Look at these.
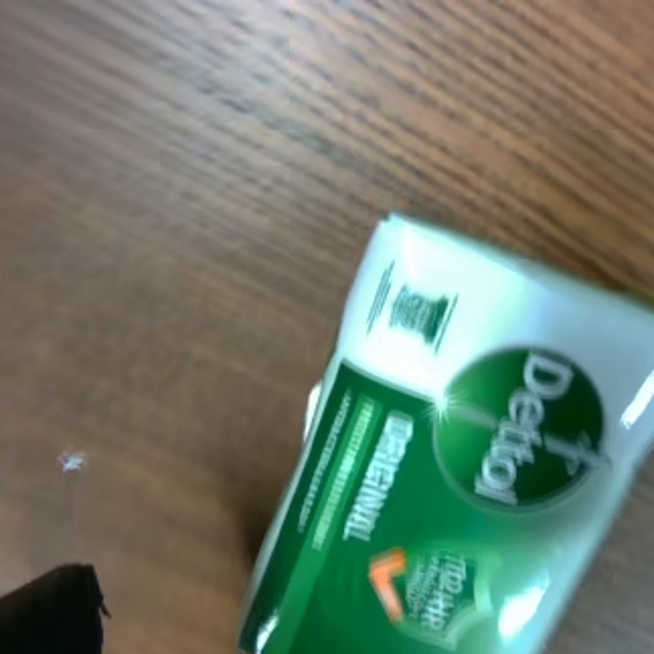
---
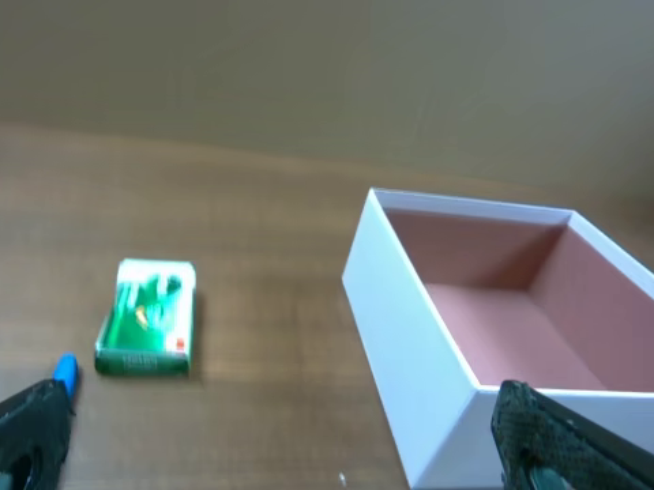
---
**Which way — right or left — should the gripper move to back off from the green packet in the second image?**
Right.

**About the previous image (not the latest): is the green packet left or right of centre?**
Right.

